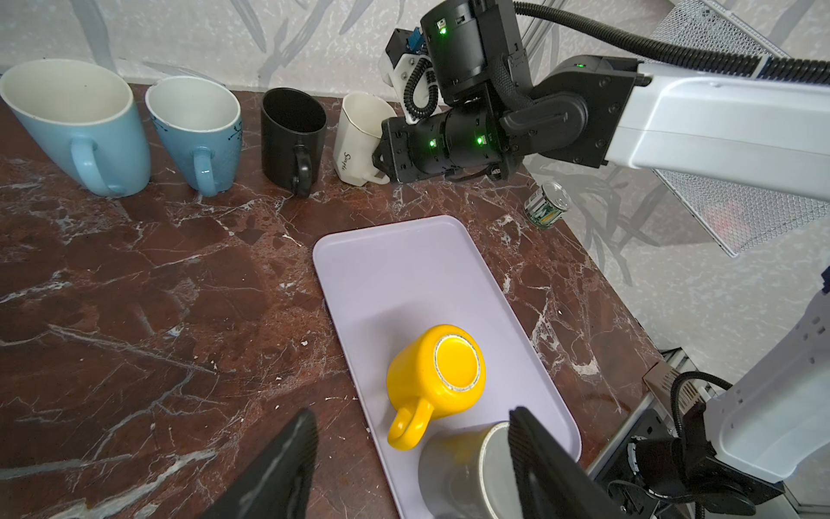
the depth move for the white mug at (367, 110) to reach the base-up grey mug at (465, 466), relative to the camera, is closer
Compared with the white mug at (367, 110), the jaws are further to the right in the image.
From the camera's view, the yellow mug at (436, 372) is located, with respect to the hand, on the right.
